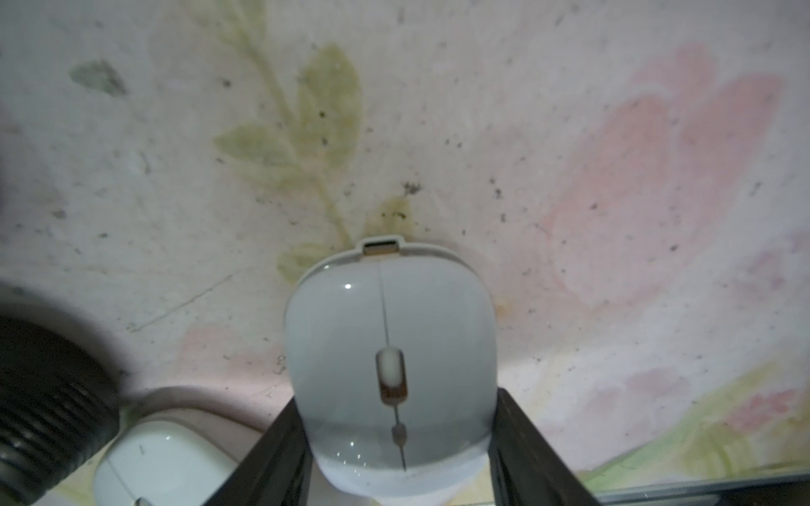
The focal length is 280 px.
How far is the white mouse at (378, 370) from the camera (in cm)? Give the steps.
Real size ≈ 5.6 cm
Edges: (288, 372), (496, 369)
Size in pixels = sqrt((496 - 288)^2 + (372 - 369)^2) = 208 px
Distance from the camera = focal length * real size / size in pixels = 280 * 5.6 / 208 = 7.5 cm
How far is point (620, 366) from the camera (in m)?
0.110
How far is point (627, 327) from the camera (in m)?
0.100
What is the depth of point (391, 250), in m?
0.076
